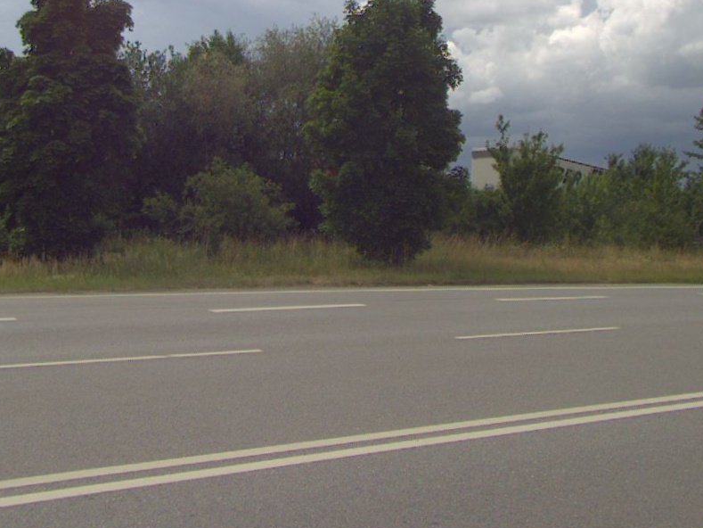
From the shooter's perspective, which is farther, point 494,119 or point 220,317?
point 494,119

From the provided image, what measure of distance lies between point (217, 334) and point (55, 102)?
14548 mm

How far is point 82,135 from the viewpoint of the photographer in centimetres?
2258

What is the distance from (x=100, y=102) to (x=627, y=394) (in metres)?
18.6

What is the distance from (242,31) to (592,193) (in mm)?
18075

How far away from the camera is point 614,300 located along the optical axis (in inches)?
643

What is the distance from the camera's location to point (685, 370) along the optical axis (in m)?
9.26

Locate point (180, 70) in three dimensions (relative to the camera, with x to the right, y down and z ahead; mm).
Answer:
(-6961, -7566, 34734)

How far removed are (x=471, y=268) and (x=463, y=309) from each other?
32.6 feet

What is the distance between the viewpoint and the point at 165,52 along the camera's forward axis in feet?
117

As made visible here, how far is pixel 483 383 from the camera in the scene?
7980 mm

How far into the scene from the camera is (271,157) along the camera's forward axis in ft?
119

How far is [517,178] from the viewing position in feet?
125

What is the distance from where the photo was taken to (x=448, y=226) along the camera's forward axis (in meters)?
38.0

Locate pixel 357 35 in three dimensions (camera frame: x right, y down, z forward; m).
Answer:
(0.12, -6.52, 26.08)

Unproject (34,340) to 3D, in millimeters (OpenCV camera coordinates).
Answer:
(-3447, 808, 9202)

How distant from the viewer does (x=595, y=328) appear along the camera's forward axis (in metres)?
12.1

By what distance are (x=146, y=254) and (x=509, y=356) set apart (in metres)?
17.1

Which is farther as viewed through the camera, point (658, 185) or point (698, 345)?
point (658, 185)

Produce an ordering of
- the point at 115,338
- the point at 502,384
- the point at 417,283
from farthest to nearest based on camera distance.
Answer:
the point at 417,283 → the point at 115,338 → the point at 502,384

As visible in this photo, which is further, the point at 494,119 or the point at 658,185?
the point at 658,185

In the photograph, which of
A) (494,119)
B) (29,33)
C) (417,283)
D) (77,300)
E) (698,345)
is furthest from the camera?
(494,119)

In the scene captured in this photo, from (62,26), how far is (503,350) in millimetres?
17763
